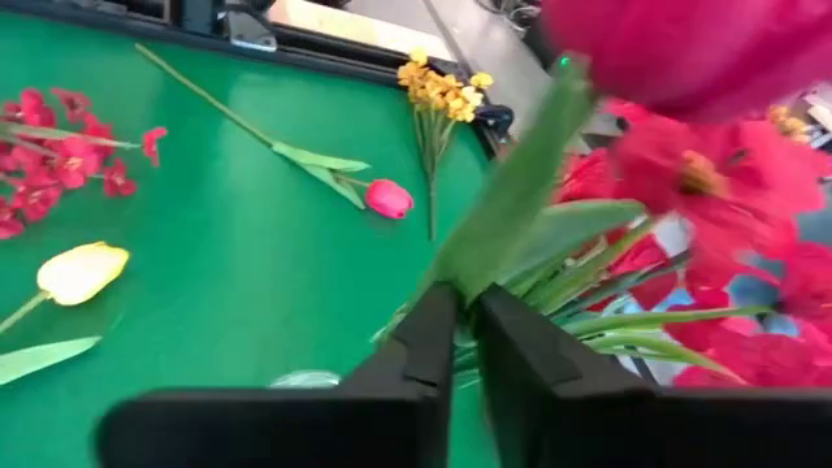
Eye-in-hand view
### Teleop check — nudging the hand 100 mm forward, would it still be short of the red tulip at (388, 196)?
a: Yes
b: No
a

### Teleop check — nudging the hand 400 mm forward, would it still be short of the red bloom at (120, 186)?
a: No
b: Yes
a

### Teleop check — nudging the hand 59 mm forward, would it still be short of the thin stem at (42, 297)?
a: No
b: Yes
b

### What side-to-side motion aligns the claw with the red tulip at (388, 196)?
a: right: 37 mm
b: left: 37 mm
b

### How far across, left or right, is the thin stem at (42, 297) from the jaws?
a: right: 255 mm
b: left: 255 mm
b

### State the lateral offset of the red bloom at (120, 186) with respect to the gripper tips.
a: right: 255 mm
b: left: 255 mm
b

